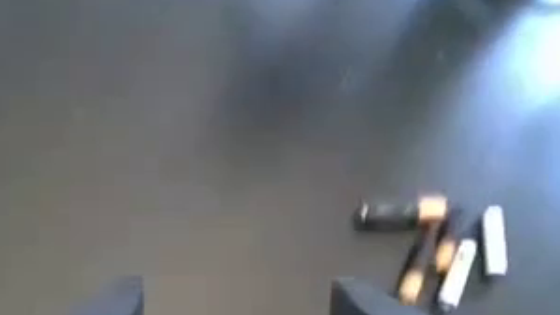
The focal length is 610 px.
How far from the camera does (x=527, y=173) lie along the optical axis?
427 millimetres

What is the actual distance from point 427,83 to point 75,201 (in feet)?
0.867

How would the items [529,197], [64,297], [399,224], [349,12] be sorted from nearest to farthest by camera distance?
1. [64,297]
2. [399,224]
3. [529,197]
4. [349,12]

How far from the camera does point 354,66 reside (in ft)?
1.479

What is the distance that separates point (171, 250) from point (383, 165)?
150 millimetres

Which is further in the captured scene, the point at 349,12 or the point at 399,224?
the point at 349,12

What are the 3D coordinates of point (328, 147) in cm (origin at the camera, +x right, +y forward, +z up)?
(2.9, 39.7, 0.6)

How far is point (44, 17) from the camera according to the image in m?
0.403

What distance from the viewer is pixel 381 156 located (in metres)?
0.404

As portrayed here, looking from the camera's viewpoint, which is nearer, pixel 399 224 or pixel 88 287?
pixel 88 287

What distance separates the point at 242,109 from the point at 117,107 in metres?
0.081

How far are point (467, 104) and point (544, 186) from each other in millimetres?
74

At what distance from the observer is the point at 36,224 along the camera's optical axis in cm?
30.8

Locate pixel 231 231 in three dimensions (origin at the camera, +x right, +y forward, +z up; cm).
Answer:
(-2.8, 34.0, -4.2)

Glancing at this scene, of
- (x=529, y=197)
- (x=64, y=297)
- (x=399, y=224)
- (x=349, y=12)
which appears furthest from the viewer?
(x=349, y=12)

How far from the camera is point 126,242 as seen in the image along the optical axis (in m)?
0.317

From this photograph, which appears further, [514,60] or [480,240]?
[514,60]

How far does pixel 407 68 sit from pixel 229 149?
0.159 meters

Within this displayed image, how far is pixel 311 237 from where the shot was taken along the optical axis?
1.156ft

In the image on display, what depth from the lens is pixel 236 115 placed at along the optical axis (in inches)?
15.50

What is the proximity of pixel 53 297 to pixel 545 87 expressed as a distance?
1.252 ft

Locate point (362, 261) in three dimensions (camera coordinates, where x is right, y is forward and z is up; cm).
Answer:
(4.4, 35.2, -5.9)

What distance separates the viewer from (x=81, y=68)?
0.384m
